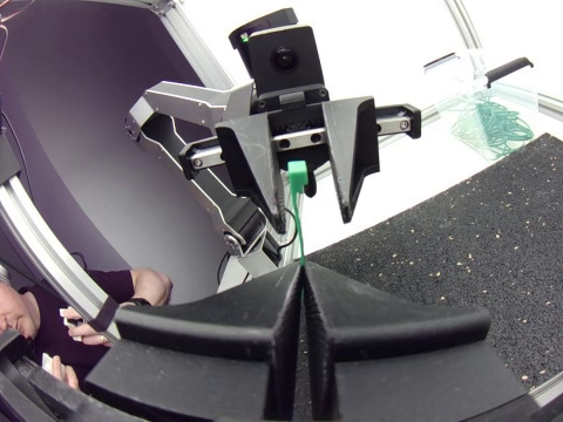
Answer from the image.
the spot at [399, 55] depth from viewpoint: 24.3 inches
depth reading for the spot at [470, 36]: 19.9 inches
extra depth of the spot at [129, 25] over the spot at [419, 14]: 50.5 inches
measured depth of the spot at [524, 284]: 7.8 inches
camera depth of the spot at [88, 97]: 51.3 inches
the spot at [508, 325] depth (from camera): 7.2 inches
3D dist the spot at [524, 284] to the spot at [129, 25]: 120.6 inches
